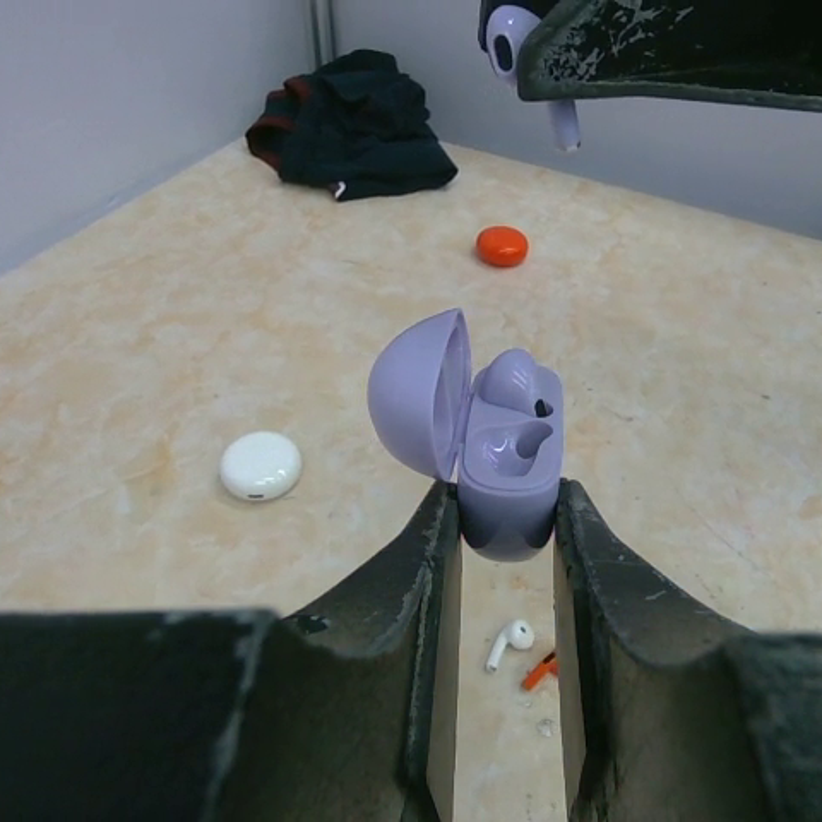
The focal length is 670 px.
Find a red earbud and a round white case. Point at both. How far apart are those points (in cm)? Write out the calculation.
Red earbud: at (540, 672), depth ≈ 34.9 cm
Round white case: at (261, 466), depth ≈ 41.2 cm
Offset in the image plane ≈ 19.8 cm
Depth offset = 41.2 − 34.9 = 6.3 cm
Distance = √(offset in the image plane² + depth offset²) = √(19.8² + 6.3²) = 20.8 cm
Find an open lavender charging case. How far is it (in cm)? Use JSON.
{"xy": [500, 480], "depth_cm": 12.5}
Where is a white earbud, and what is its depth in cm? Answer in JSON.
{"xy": [506, 637], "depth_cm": 36.4}
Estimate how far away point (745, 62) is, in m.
0.146
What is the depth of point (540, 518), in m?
0.127
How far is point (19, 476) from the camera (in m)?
0.414
